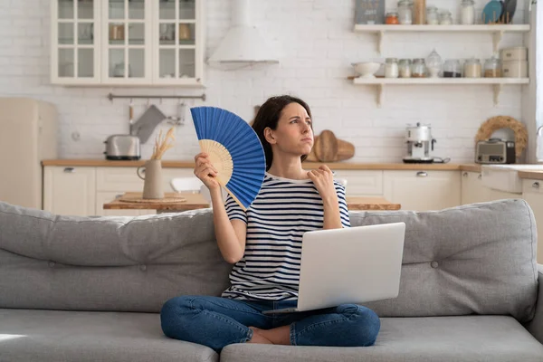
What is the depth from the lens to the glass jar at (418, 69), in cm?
588.3
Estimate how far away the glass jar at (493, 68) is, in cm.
585.9
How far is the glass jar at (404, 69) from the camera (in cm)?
587.9
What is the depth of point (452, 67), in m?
5.891
